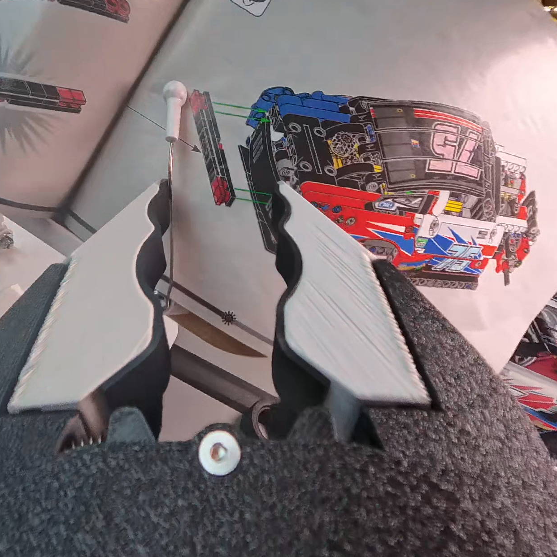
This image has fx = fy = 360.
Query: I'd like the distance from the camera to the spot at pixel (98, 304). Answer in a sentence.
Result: From the lens, the spot at pixel (98, 304) is about 7.7 cm away.
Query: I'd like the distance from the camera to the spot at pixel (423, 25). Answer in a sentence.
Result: From the lens, the spot at pixel (423, 25) is about 14.4 cm away.
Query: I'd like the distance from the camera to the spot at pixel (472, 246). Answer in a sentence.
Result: From the lens, the spot at pixel (472, 246) is about 19.3 cm away.
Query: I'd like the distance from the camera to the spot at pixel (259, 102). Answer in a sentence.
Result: From the lens, the spot at pixel (259, 102) is about 14.2 cm away.
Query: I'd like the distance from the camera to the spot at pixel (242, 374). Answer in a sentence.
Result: From the lens, the spot at pixel (242, 374) is about 37.2 cm away.
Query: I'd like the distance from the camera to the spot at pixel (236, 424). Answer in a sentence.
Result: From the lens, the spot at pixel (236, 424) is about 33.4 cm away.
